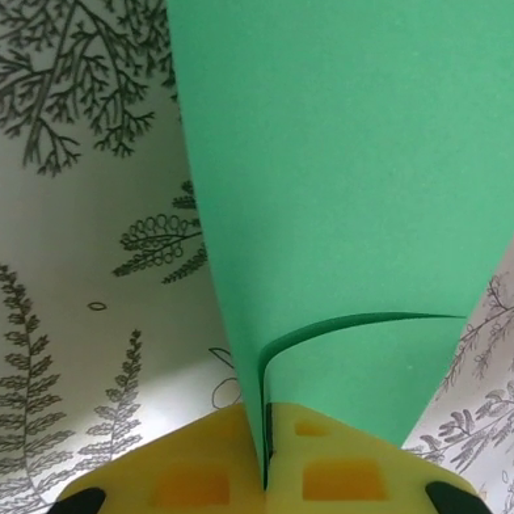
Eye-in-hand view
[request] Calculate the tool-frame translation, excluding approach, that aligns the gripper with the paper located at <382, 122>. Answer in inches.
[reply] It's 0.9 inches to the right and 1.9 inches up in the gripper's frame.
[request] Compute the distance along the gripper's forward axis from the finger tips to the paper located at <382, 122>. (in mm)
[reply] About 32 millimetres.
